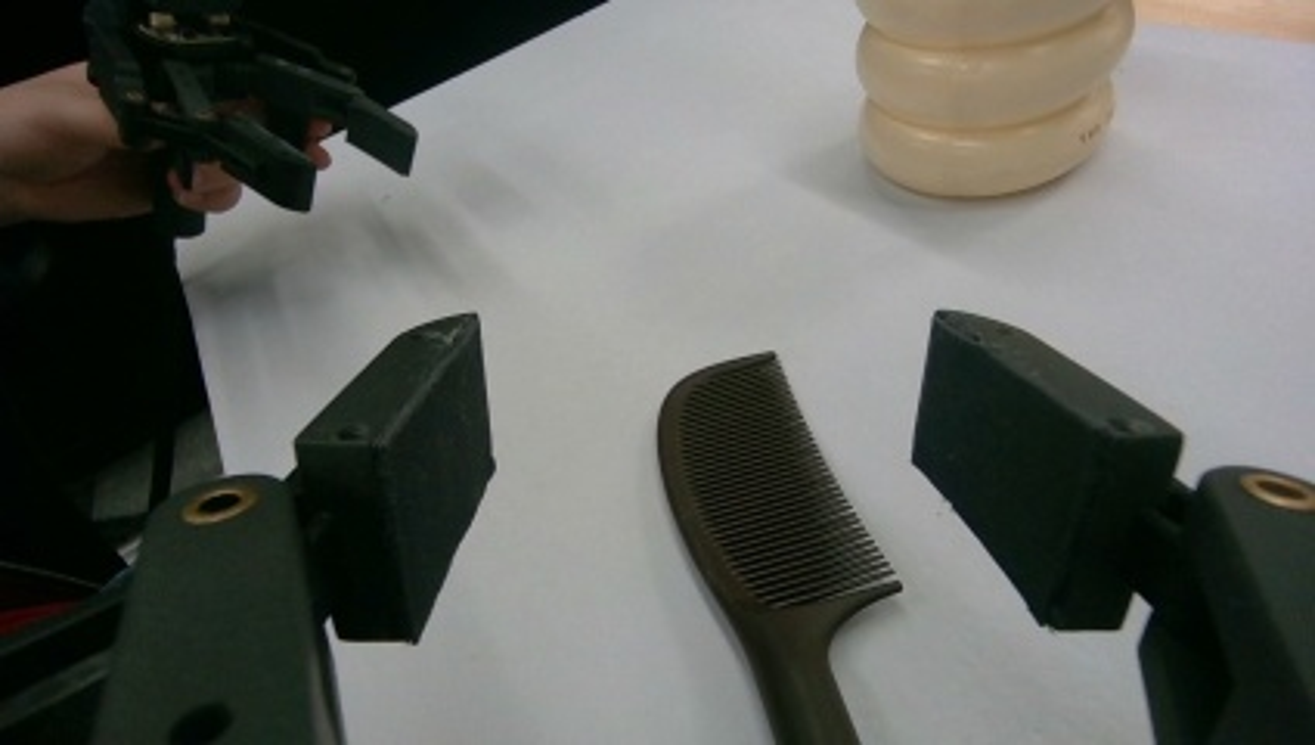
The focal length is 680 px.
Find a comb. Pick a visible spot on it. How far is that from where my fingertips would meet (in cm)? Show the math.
Where the fingertips would meet: at (709, 411), depth ≈ 11.2 cm
Comb: at (776, 498), depth ≈ 20.6 cm
Forward = object depth - fingertip depth = 20.6 - 11.2 = 9.4 cm
Right of the fingertips ≈ 2.8 cm
Down from the fingertips ≈ 3.2 cm
Straight-line distance = √(forward² + right² + down²) = √(9.4² + 2.8² + 3.2²) = 10.3 cm
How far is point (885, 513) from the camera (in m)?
0.201
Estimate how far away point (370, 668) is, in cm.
20.7
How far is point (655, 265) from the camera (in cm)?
31.3
